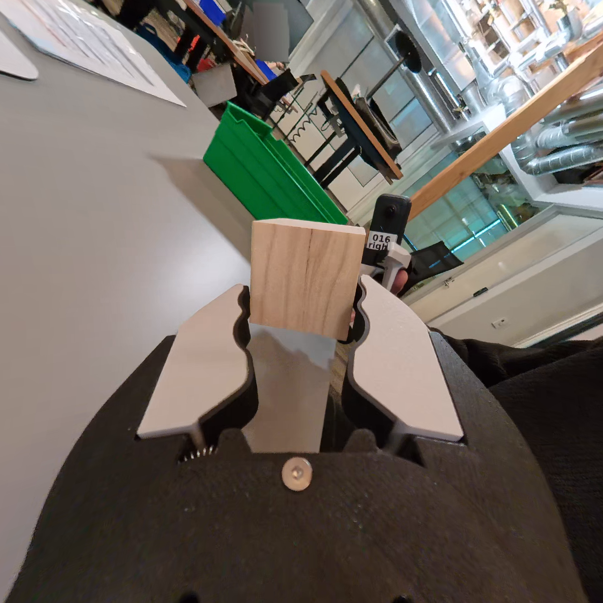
<question>What's the z-distance of point [63, 458] from the camera?
(A) 15.6 in
(B) 5.0 in
(C) 8.8 in
(D) 2.8 in</question>
<answer>(B)</answer>
<question>What's the distance to the dark sleeve at pixel [522, 391] from the camera position?
(A) 12.0 in
(B) 40.3 in
(C) 22.0 in</question>
<answer>(A)</answer>
<question>Depth-wise, point [561, 272] or the pale wooden cube at pixel [303, 280]: which comes first?
(A) the pale wooden cube at pixel [303, 280]
(B) point [561, 272]</question>
<answer>(A)</answer>
<question>How far back from the lens is point [244, 135]?
(A) 31.6 in
(B) 16.2 in</question>
<answer>(B)</answer>
<question>Please identify which of point [377, 215] and point [431, 324] is nearest the camera.
(A) point [377, 215]
(B) point [431, 324]</question>
<answer>(A)</answer>
<question>Calculate the distance from point [561, 272] to the pale wooden cube at pixel [303, 280].
(A) 135.2 in
(B) 250.6 in</question>
<answer>(A)</answer>
<question>Looking at this photo, what's the depth of point [51, 109]?
(A) 10.1 in
(B) 5.8 in
(C) 17.8 in
(D) 31.3 in</question>
<answer>(A)</answer>
